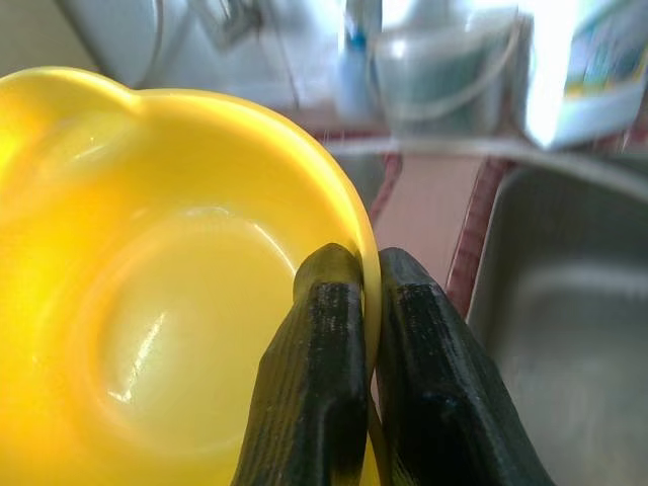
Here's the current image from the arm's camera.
viewer distance to the surface at <186, 320> (cm) ... 13.6
viewer distance to the surface at <343, 212> (cm) ... 8.7
viewer distance to the surface at <67, 403> (cm) ... 13.9
viewer distance to the surface at <60, 172> (cm) ... 13.4
viewer distance to the surface at <4, 116> (cm) ... 11.7
